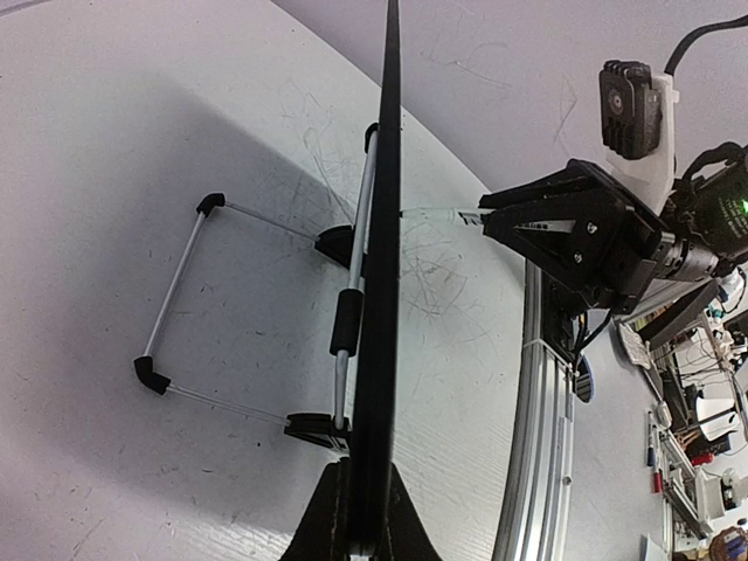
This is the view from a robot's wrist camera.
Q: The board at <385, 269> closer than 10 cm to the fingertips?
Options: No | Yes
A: Yes
